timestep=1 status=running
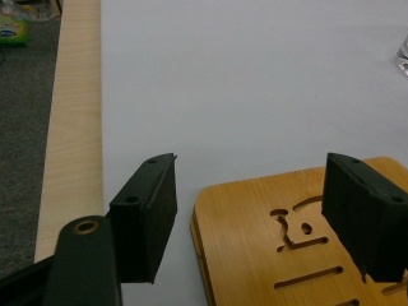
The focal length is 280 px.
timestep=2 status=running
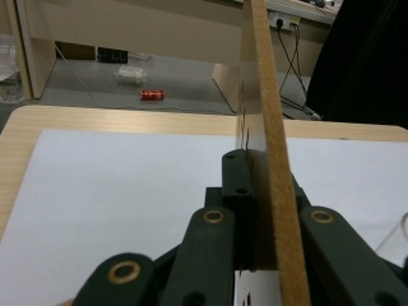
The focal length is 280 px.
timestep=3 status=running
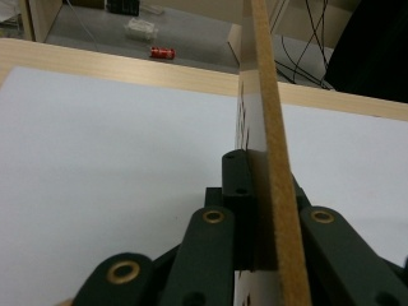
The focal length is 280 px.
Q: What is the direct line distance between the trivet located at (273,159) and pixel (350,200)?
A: 0.235 meters
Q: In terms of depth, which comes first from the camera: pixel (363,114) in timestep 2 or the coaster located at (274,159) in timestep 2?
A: The coaster located at (274,159) in timestep 2 is the nearer one.
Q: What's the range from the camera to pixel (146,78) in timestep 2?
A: Roughly 2.031 meters from the viewpoint.
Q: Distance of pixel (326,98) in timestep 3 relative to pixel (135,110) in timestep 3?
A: They're about 0.324 meters apart.
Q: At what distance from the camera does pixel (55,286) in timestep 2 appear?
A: It's about 0.206 meters away.
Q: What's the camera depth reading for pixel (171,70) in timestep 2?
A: 2.266 meters, roughly.
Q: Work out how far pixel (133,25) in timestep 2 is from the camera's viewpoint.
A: Pixel (133,25) in timestep 2 sits about 1.428 meters away.
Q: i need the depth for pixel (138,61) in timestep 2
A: About 2.244 meters from the camera.
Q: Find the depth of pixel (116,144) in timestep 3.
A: About 0.234 meters.
